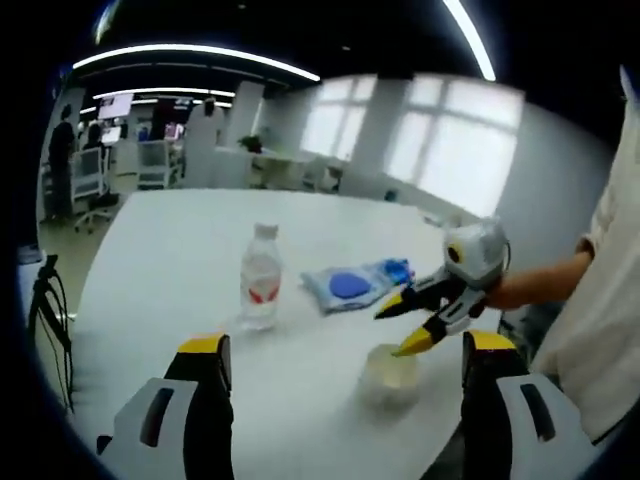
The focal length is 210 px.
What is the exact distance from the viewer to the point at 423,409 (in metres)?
0.238

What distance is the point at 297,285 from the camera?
44.9 centimetres

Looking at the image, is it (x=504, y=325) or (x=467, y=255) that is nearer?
(x=467, y=255)

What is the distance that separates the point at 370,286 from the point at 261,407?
0.369 m

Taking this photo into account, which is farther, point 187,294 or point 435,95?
point 435,95

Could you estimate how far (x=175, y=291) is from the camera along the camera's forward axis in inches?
11.88

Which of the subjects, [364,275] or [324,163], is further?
[324,163]

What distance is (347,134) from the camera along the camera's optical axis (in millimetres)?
3322

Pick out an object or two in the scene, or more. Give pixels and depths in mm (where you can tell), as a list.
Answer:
- clear water bottle (260, 289)
- small white cup (390, 373): 209 mm
- flat blue-and-clear packet (350, 284)
- white round table (161, 260): 350 mm

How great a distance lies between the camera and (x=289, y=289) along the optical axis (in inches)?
16.84

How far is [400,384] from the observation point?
19.7 centimetres

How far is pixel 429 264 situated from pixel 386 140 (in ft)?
8.667

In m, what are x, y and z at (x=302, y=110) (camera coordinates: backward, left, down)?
(-4.126, 0.897, -3.141)

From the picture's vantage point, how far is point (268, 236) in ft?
0.832

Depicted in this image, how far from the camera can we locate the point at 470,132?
6.462 feet

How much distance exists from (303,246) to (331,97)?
4.138m

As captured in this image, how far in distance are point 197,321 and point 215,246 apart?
0.254m

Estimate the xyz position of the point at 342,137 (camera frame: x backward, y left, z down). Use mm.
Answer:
(-3406, -20, -1925)
